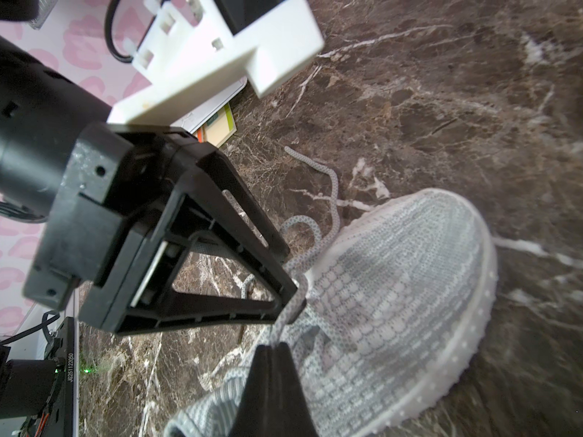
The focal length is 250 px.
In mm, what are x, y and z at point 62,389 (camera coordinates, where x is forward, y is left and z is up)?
(305, 317, -221)

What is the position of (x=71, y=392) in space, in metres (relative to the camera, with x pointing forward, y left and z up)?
(0.306, 0.304, -0.224)

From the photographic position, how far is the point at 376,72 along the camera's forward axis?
247 millimetres

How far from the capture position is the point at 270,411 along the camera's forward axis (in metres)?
0.065

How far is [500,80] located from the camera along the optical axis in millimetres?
185

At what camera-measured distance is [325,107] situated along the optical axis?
26.7 cm

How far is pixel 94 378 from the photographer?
0.294 metres

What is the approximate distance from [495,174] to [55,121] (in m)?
0.228

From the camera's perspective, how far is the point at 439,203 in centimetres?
13.7

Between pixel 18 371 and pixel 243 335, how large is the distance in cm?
33.8

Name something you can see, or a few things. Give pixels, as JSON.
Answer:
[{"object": "lace strand", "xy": [289, 311]}]

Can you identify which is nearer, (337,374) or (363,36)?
(337,374)

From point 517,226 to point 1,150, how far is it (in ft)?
0.798

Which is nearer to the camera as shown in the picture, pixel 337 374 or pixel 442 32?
pixel 337 374

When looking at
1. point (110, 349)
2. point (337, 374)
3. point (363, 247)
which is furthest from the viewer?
point (110, 349)

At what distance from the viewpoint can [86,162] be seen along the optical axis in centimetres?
7.5

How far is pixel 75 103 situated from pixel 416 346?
0.175 m

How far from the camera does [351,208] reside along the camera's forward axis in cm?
20.3
